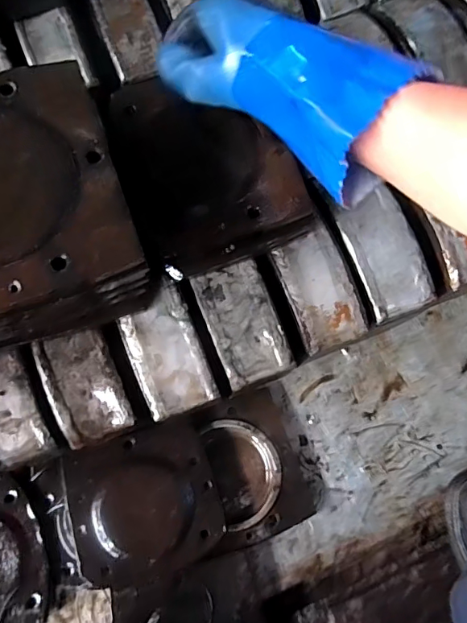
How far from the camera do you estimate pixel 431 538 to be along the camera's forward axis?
523 mm

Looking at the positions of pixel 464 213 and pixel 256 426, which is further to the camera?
pixel 256 426

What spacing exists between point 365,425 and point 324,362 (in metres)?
0.088

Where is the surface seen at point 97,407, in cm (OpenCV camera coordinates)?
(-11.7, 8.2, 40.3)

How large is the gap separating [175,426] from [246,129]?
0.319m

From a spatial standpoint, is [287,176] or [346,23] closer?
[287,176]

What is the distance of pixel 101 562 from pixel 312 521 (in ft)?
0.751

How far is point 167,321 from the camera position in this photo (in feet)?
1.343

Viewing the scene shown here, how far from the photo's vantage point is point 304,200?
0.386 metres

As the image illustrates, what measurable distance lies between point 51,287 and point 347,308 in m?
0.253

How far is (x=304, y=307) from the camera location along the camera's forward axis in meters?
0.421

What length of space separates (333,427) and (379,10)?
47.0 centimetres

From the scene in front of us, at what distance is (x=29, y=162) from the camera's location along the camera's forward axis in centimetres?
30.3

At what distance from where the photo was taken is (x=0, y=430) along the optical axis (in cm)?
39.3

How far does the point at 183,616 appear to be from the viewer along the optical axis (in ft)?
1.593

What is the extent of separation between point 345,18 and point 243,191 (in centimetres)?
28.0

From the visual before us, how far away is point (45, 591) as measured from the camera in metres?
0.499

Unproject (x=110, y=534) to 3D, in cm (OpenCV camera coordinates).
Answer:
(-12.8, 23.1, 49.1)

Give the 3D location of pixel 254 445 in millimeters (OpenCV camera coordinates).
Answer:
(24, 152, 536)

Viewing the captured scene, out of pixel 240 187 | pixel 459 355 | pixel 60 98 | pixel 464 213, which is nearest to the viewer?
pixel 464 213

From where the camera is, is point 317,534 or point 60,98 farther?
point 317,534

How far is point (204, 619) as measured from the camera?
0.482 meters

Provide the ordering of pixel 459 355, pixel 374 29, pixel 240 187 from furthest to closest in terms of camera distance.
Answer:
pixel 459 355, pixel 374 29, pixel 240 187
